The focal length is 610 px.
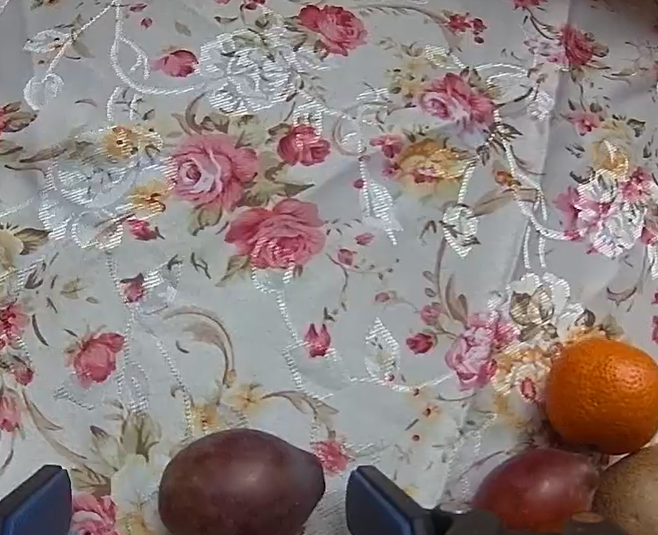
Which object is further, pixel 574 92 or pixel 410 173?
pixel 574 92

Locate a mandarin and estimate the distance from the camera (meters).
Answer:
[608, 396], 0.157 meters

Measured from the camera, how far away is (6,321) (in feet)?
0.52

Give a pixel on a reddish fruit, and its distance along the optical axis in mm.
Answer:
(538, 489), 150 mm

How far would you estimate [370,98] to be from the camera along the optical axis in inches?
8.15

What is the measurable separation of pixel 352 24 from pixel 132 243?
0.385 feet

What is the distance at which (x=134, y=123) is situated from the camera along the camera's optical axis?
0.613ft

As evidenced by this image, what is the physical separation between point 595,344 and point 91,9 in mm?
205

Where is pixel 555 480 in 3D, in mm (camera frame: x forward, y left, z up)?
(152, -64, -56)

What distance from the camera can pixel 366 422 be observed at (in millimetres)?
173

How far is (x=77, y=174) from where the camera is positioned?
0.18 metres

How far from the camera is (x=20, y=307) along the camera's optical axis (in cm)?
16.2

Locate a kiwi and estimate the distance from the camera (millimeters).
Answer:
[656,510], 145 millimeters

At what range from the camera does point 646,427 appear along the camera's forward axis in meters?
0.16

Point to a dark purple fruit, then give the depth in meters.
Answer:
(242,493), 0.134 meters

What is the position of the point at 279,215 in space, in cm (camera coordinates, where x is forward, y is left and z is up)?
(18.6, 1.5, 1.6)

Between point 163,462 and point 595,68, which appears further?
point 595,68

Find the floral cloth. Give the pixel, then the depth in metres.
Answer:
(128, 172), 0.181 metres

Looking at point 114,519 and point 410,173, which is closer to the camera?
point 114,519

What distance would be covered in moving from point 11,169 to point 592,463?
0.21 m

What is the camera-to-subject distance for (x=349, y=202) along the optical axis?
19.3 centimetres

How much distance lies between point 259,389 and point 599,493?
107mm
